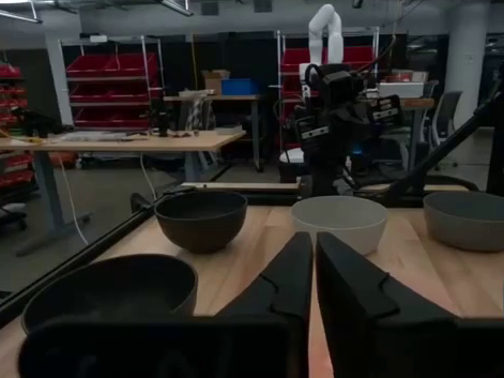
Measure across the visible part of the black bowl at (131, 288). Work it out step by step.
Real size ≈ 15.1 cm
Opposite edges: (33, 298), (196, 283)
Size in pixels = sqrt((196 - 33)^2 + (298 - 283)^2) = 164 px
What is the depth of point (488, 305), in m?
0.42
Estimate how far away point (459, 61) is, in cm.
490.5
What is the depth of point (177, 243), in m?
0.55
